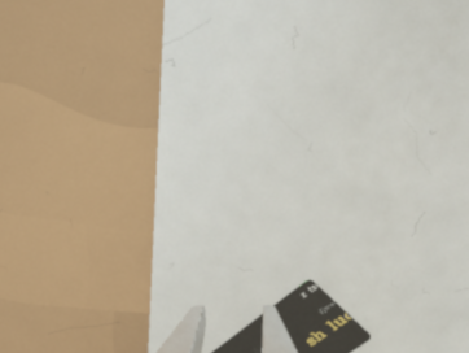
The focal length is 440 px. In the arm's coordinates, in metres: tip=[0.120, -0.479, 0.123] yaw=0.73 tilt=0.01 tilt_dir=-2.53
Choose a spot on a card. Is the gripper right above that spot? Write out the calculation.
Card: at (308, 331)
Spot straight below the gripper: (250, 188)
Error right in the picture ≈ 0.031 m
Error up in the picture ≈ -0.085 m
Picture right, in the arm's axes = (cos(yaw), sin(yaw)) = (cos(0.73), sin(0.73)) = (0.745, 0.667)
Picture up, in the arm's axes = (-sin(yaw), cos(yaw)) = (-0.667, 0.745)
Move = error right × picture right + error up × picture up = 0.031 × (0.745, 0.667) + (-0.085) × (-0.667, 0.745) = (0.080, -0.043) m
Goal = tip + move = (0.120, -0.479) + (0.080, -0.043) = (0.200, -0.522) m
Distance to move = √(0.080² + (-0.043)²) = 0.091 m
Lined up (within 0.02 m)? 0.091 ≥ 0.02, so no
